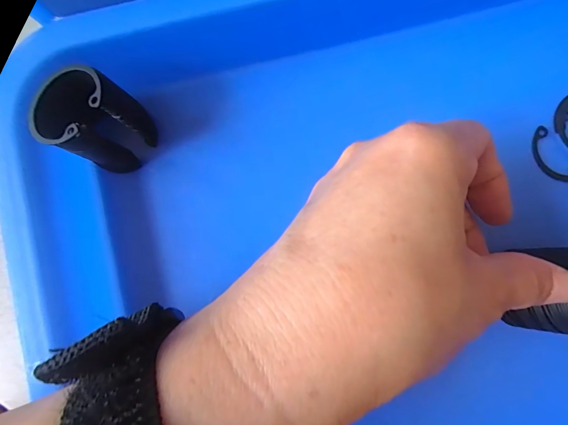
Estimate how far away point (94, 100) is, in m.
0.13
